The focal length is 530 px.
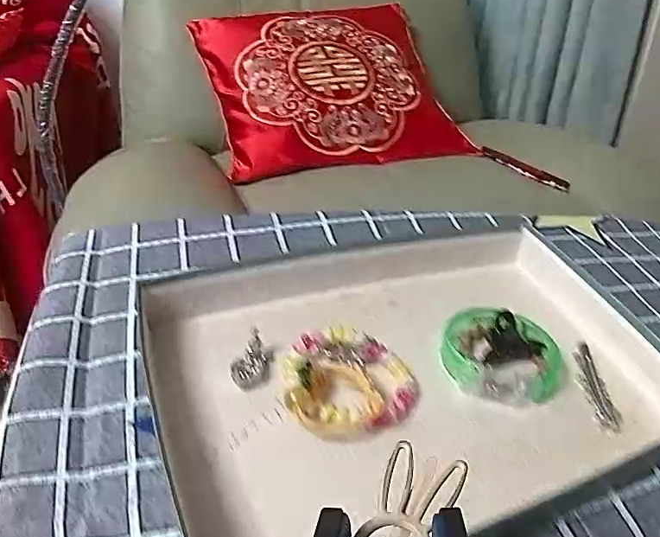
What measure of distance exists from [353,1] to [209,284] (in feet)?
3.02

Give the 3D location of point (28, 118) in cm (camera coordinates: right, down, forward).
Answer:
(-54.8, -30.0, 84.2)

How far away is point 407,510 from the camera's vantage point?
122 millimetres

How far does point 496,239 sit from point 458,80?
2.800ft

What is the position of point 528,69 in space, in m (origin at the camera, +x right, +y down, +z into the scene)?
(0.445, -0.492, 1.147)

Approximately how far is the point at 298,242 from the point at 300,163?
0.40 m

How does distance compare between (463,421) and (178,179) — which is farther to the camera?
(178,179)

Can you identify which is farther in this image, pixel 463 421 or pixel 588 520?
pixel 463 421

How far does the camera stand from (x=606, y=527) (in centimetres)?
21.5

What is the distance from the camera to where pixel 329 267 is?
1.175 feet

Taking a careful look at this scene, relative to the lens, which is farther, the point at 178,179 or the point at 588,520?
the point at 178,179

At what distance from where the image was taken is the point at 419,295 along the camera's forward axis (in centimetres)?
36.7

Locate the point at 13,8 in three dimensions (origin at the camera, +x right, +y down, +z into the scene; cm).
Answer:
(-78.9, -69.2, 104.8)

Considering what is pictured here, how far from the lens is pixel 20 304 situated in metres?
0.73

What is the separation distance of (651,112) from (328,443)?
1166 millimetres

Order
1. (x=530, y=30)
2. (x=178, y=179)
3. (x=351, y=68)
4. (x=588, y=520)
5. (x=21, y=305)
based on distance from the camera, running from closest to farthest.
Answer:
(x=588, y=520) → (x=178, y=179) → (x=21, y=305) → (x=351, y=68) → (x=530, y=30)

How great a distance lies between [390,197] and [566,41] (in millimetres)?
654

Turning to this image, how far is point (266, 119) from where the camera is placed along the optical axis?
2.687 ft

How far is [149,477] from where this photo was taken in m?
0.24

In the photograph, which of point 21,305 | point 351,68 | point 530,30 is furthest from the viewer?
point 530,30

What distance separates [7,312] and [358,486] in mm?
694

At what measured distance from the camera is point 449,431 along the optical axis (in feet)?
0.86

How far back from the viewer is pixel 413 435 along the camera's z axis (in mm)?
260
